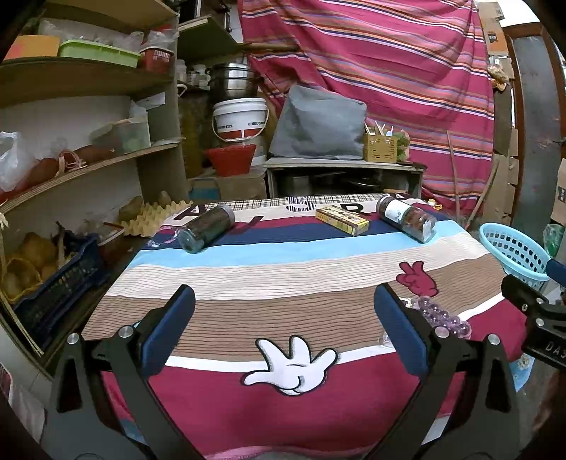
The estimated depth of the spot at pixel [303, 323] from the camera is 23.6 cm.
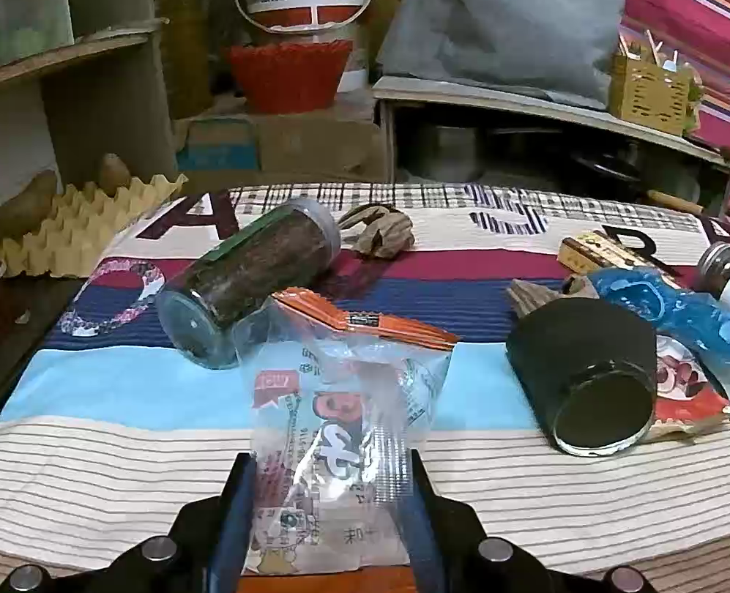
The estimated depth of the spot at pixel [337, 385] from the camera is 14.9 cm.
